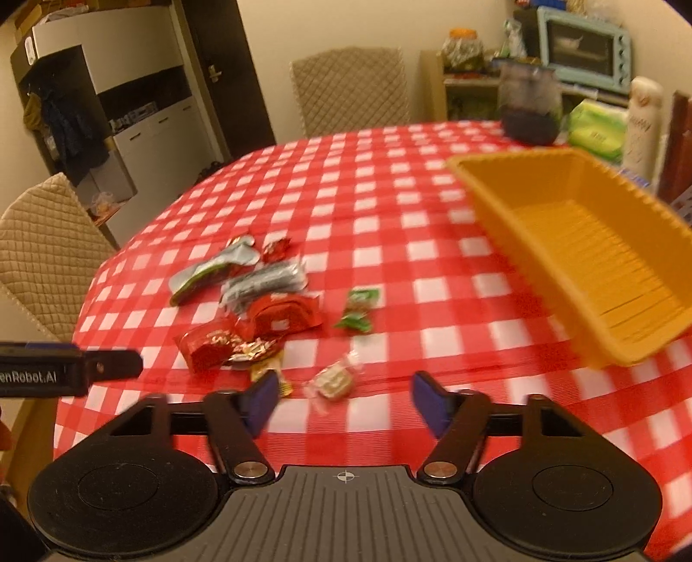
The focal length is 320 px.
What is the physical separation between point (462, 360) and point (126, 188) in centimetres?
239.5

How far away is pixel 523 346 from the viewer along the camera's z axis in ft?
0.697

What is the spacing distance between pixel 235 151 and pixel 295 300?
3315 mm

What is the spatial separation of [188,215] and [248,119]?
2.812 m

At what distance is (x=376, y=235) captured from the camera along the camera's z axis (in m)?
0.339

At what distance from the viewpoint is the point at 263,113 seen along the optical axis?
8.681 ft

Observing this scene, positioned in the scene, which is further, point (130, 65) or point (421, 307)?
point (130, 65)

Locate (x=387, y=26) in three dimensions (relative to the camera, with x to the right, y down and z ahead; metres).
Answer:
(0.174, -1.127, 0.974)

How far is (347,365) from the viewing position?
0.224m

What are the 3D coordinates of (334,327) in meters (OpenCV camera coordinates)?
(-0.009, 0.023, 0.262)

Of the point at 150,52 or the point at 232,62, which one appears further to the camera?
the point at 232,62

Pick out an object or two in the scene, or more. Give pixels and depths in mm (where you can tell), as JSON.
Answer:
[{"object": "orange basket", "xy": [575, 242], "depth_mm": 278}, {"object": "clear-wrapped candy", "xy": [332, 381]}]

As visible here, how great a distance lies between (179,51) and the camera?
2.057 metres

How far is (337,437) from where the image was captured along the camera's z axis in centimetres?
19.3

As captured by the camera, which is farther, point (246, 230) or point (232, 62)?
point (232, 62)

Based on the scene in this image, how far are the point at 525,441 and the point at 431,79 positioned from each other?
4.191 feet

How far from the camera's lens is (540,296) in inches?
9.35

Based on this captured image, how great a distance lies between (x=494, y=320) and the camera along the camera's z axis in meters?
0.234
